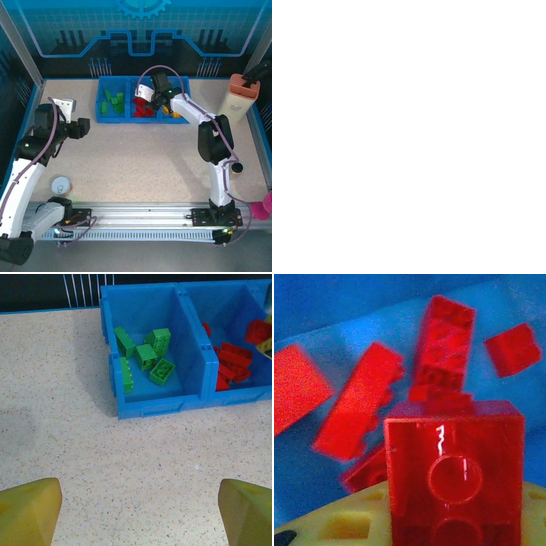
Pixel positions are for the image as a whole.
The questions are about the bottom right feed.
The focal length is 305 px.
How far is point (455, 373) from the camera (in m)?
0.198
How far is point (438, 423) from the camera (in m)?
0.061
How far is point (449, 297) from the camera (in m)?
0.227
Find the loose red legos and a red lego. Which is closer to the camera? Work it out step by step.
Loose red legos: pixel (358, 398), depth: about 15.9 cm
Red lego: pixel (455, 467), depth: about 6.2 cm
Compare the depths: 6.2 < 15.9
Closer: red lego
